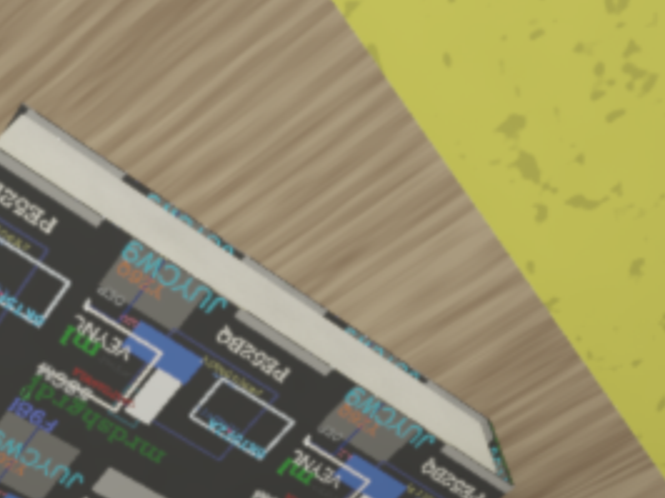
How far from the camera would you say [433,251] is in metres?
0.208

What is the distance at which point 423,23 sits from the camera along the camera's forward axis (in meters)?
0.188

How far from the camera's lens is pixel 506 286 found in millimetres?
213

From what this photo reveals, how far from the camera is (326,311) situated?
0.696ft

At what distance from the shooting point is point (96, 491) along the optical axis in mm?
198

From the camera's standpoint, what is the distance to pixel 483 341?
219 millimetres
